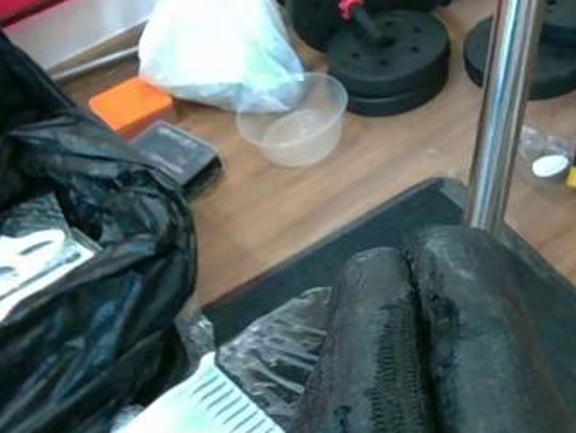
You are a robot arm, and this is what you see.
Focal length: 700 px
Compute the norm of the vector from point (353, 277) to point (391, 213).
Options: 84.1 cm | 58.4 cm
Answer:
84.1 cm
How far into the scene is point (140, 289), counting from the camera?
Options: 40.7 cm | 71.7 cm | 126.4 cm
Answer:
71.7 cm
Tell me: point (391, 213) or point (353, 277), which is nearer the camera?
Options: point (391, 213) | point (353, 277)
Answer:
point (353, 277)
Distance of point (207, 311) from the lens?
Options: 170.6 cm | 89.3 cm
Answer:
89.3 cm
